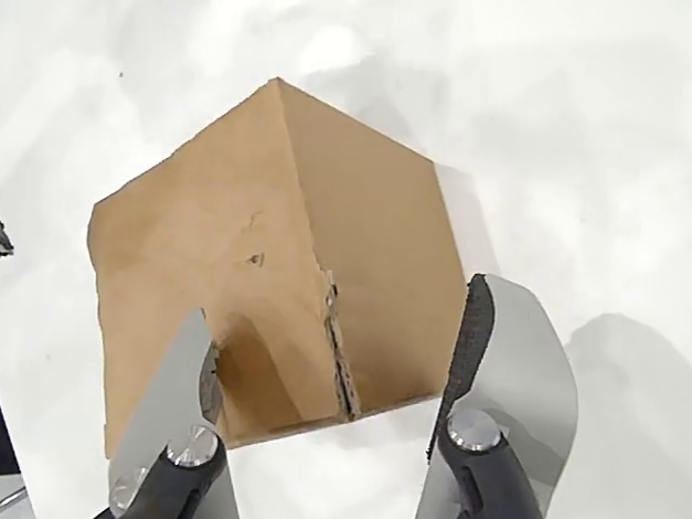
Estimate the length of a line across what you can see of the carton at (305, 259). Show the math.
Physical size ≈ 11.6 cm
Opposite edges: (95, 277), (461, 247)
Apparent size = √((461 - 95)² + (277 - 247)²) = 367 px
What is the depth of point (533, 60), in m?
0.166
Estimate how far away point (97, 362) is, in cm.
32.4
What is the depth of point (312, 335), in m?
0.111
